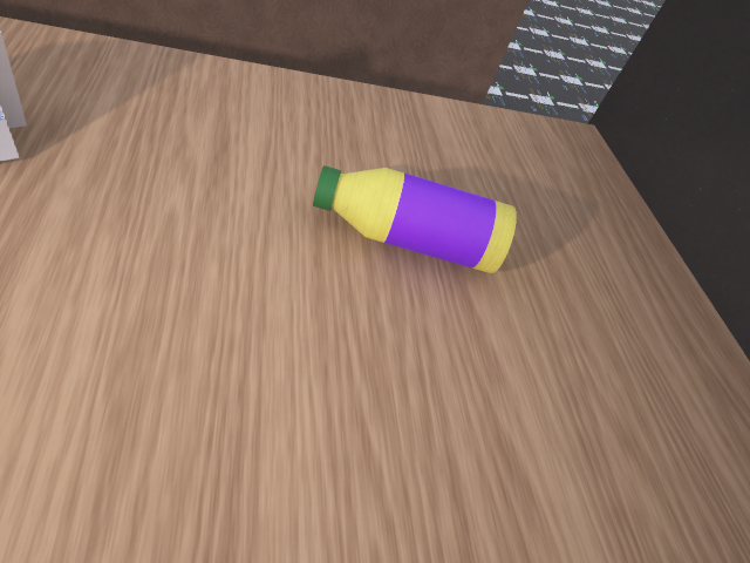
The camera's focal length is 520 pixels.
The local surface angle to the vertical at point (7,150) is 25°.
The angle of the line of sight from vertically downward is 43°.
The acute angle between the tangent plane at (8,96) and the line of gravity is 0°.
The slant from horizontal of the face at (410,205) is 41°.
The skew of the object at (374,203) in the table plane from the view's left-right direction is 8°.
